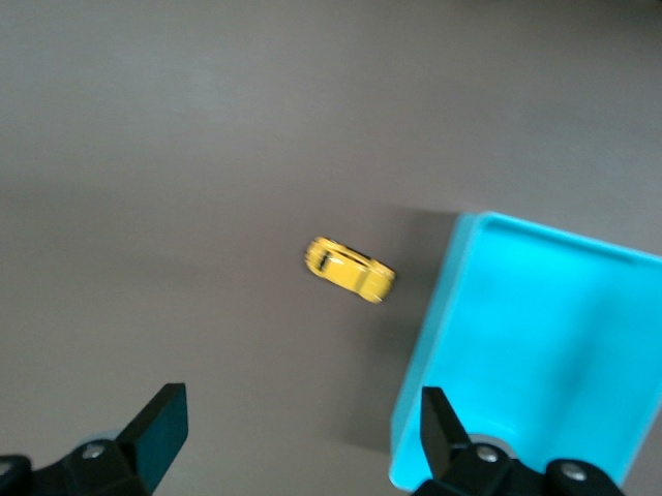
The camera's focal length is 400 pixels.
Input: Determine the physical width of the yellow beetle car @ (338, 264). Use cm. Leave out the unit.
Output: 4.6
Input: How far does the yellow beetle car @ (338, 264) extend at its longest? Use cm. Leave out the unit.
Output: 11.1
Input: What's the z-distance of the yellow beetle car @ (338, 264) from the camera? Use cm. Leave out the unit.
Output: 47.2
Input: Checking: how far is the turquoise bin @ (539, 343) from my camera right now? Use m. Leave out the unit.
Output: 0.508
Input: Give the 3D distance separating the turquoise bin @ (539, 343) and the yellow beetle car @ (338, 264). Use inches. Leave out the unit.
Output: 11.0
